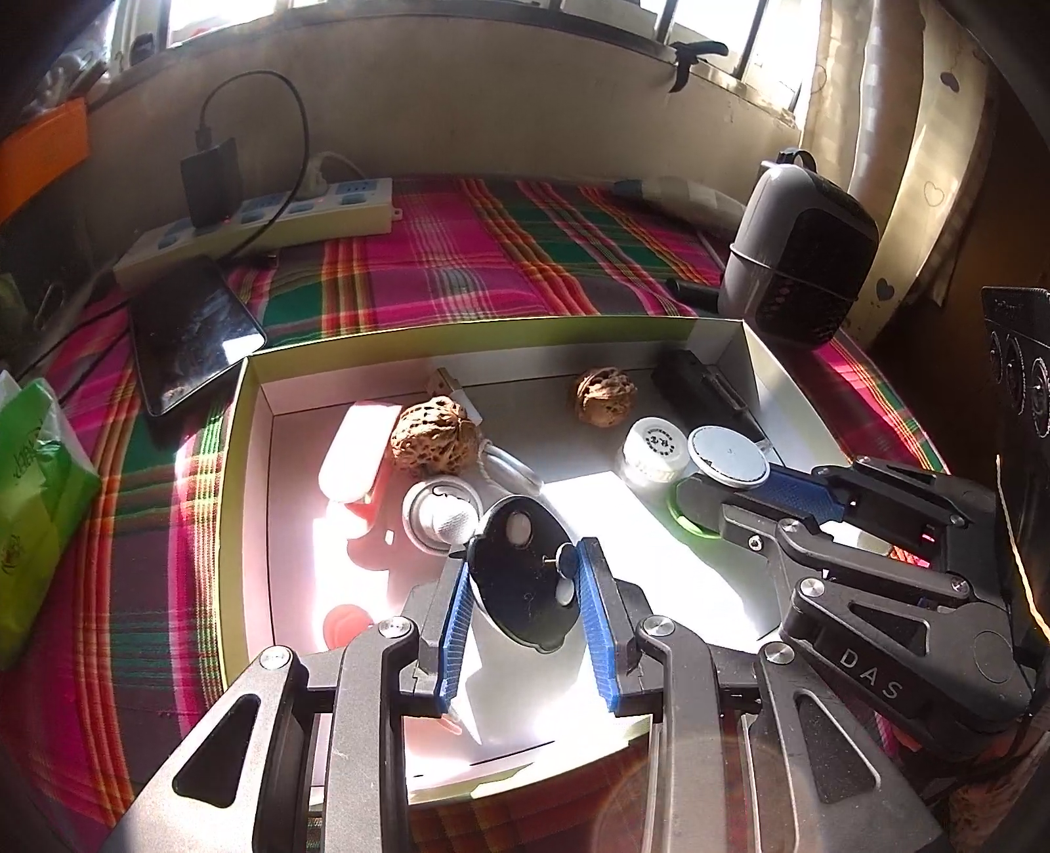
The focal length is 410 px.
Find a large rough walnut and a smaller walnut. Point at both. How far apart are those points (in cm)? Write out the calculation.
Large rough walnut: at (435, 436), depth ≈ 12.4 cm
Smaller walnut: at (607, 392), depth ≈ 15.6 cm
Offset in the image plane ≈ 6.3 cm
Depth offset = 15.6 - 12.4 = 3.2 cm
Distance = √(offset in the image plane² + depth offset²) = √(6.3² + 3.2²) = 7.1 cm
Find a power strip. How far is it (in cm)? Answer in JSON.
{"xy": [355, 208], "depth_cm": 23.9}
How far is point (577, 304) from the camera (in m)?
0.237
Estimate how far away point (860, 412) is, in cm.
24.1
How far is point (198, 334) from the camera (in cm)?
16.2
